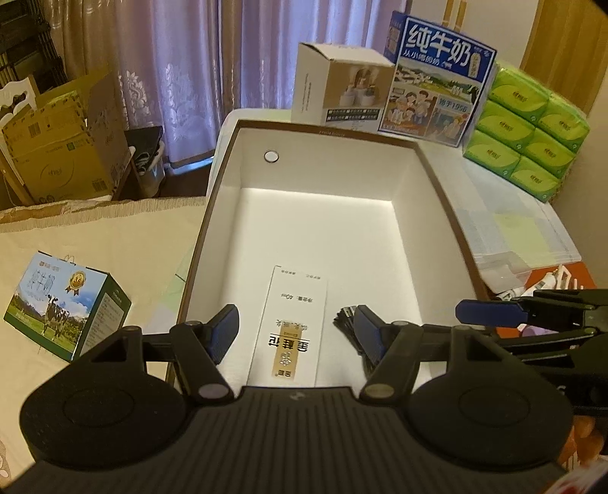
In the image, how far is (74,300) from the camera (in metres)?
0.42

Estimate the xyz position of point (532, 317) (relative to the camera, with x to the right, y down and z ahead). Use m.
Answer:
(0.163, 0.053, 0.140)

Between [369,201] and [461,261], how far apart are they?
213 mm

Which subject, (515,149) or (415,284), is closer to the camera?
(415,284)

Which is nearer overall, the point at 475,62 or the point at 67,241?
the point at 475,62

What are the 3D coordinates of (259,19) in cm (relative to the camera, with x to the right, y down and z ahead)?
(-17.6, -101.9, 100.6)

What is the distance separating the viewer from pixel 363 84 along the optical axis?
417 mm

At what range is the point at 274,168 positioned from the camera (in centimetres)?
39.4

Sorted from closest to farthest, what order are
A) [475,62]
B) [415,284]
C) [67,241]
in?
[415,284], [475,62], [67,241]

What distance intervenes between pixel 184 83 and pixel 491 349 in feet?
5.21

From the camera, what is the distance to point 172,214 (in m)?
0.75

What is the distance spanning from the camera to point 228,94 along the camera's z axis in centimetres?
123.9

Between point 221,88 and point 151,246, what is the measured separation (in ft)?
3.15

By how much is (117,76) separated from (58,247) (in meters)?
1.02

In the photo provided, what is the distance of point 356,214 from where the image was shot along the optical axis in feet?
1.36

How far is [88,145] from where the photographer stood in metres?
0.68

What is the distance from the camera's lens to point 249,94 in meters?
1.30

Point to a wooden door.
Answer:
(566, 46)
